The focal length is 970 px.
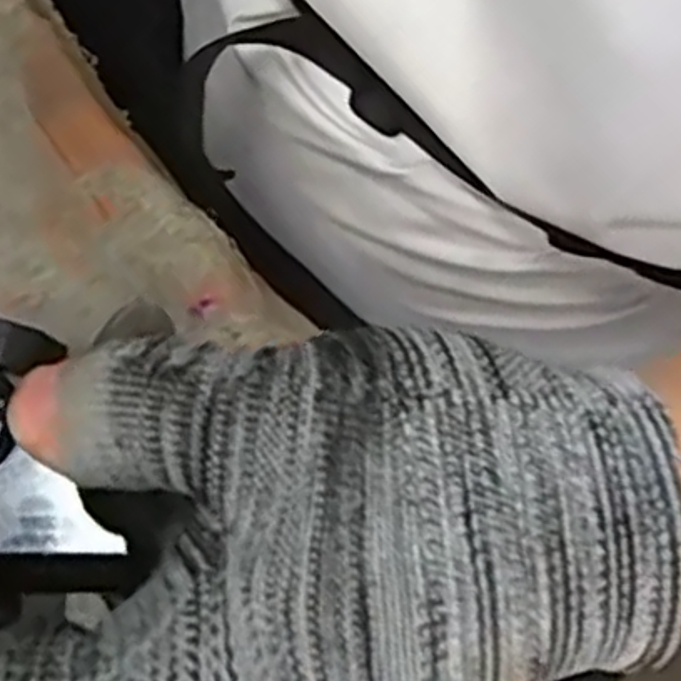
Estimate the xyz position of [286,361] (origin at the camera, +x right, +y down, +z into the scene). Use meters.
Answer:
(-0.010, 0.003, 0.171)

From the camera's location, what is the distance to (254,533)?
0.165m

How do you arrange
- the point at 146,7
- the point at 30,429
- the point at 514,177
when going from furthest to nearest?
the point at 146,7 > the point at 514,177 > the point at 30,429

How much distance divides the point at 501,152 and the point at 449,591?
13.9 cm

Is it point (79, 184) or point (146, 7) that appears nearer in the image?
point (79, 184)

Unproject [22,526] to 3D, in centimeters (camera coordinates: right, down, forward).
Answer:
(-6.3, 3.6, 19.3)

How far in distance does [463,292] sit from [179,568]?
0.192 meters

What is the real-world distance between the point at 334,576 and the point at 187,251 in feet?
0.456

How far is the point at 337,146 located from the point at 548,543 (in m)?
0.174

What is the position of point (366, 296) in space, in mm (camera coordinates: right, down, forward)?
(9, -18, 385)

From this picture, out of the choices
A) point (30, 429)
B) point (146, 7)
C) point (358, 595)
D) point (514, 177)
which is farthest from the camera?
point (146, 7)

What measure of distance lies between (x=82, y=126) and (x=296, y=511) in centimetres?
16.7

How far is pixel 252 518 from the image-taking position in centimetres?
16.5

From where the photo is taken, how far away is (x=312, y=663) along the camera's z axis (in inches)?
6.36

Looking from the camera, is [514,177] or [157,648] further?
[514,177]

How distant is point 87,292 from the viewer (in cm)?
27.4

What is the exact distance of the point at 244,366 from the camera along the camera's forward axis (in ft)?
0.561

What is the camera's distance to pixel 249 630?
6.46 inches

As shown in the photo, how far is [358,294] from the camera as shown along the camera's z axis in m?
0.389

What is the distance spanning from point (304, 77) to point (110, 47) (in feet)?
0.745

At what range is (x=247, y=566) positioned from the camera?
0.545ft

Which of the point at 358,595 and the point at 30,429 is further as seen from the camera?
the point at 30,429

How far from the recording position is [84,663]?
0.556 ft
